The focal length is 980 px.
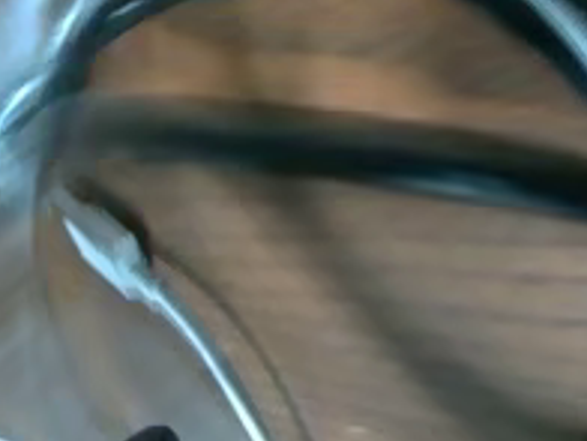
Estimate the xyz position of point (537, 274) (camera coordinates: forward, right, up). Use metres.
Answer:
(0.111, 0.029, -0.006)

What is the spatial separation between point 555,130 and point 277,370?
86mm

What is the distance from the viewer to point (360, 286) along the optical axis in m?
0.140

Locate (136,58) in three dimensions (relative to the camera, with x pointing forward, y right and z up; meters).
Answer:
(0.155, -0.023, 0.025)

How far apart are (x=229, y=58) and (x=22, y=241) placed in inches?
4.19

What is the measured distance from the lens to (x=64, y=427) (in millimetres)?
273

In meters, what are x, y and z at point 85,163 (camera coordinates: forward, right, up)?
(0.186, -0.035, 0.010)

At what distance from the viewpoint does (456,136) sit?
111mm

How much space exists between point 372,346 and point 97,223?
7.0 cm

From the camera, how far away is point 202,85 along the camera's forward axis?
0.145 m

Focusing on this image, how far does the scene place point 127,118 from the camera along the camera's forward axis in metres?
0.166

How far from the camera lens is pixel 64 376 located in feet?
0.828

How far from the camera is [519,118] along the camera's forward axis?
0.102m

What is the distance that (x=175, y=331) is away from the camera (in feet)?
0.634

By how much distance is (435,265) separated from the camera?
4.93 inches
